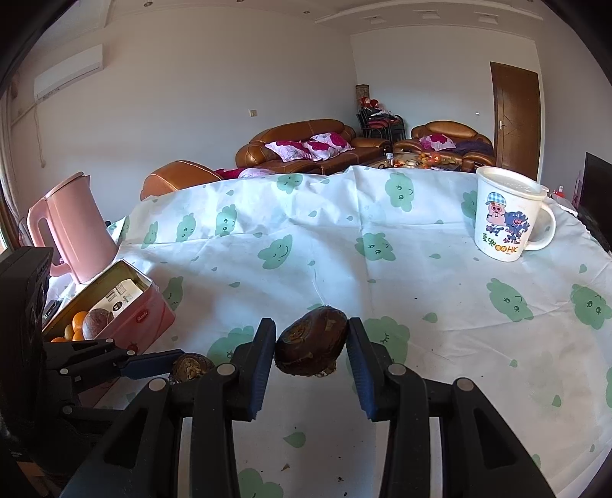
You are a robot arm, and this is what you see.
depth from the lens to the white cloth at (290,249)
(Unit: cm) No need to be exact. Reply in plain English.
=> The camera sees the white cloth at (290,249) at a depth of 30 centimetres.
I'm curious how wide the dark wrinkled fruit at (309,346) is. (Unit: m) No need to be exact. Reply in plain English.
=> To grasp the dark wrinkled fruit at (309,346), the gripper must open about 0.03 metres.
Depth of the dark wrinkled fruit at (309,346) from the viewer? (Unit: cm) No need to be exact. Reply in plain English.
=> Relative to the camera, the dark wrinkled fruit at (309,346) sits at a depth of 10 centimetres.
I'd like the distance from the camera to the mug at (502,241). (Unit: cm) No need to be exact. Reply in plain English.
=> The camera sees the mug at (502,241) at a depth of 20 centimetres.
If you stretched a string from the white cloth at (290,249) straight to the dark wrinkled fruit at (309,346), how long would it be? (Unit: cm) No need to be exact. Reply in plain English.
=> distance from the white cloth at (290,249) to the dark wrinkled fruit at (309,346) is roughly 20 centimetres
